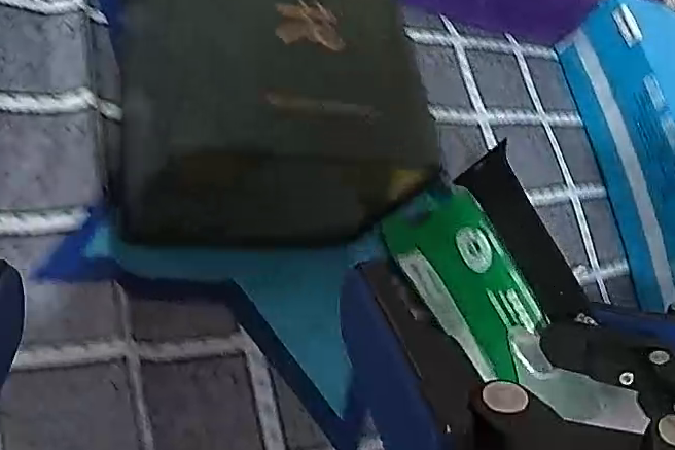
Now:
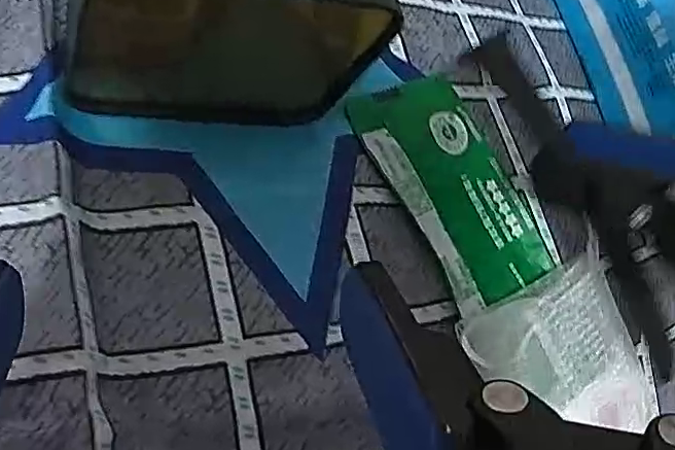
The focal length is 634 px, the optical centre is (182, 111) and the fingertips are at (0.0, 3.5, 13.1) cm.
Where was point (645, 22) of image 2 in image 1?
[659, 124]
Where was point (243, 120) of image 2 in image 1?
[284, 246]
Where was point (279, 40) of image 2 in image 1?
[321, 176]
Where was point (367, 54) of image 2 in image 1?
[407, 193]
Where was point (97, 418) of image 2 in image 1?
out of view
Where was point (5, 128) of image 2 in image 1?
[65, 266]
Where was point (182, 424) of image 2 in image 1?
out of view
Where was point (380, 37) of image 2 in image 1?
[421, 182]
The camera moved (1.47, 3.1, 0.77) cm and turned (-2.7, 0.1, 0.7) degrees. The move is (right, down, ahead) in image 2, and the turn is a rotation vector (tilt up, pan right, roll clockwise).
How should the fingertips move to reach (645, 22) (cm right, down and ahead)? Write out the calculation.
Same point in image 1: (659, 124)
Lens distortion: too large to triangulate
Depth by eye ≈ 21.7 cm
Right of the camera ≈ 19.9 cm
Down from the camera ≈ -3.8 cm
Offset = (right, down, depth) − fingertips = (19.9, -3.8, 21.7) − (0.0, 3.5, 13.1) = (19.9, -7.3, 8.6) cm
Between the fingers? no
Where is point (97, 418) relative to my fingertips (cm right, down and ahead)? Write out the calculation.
Same point in image 1: out of view, so can't triangulate
Depth by eye ≈ 12.8 cm
Right of the camera ≈ -1.9 cm
Down from the camera ≈ 6.8 cm
Offset = (right, down, depth) − fingertips = (-1.9, 6.8, 12.8) − (0.0, 3.5, 13.1) = (-1.9, 3.3, -0.3) cm
Between the fingers? no
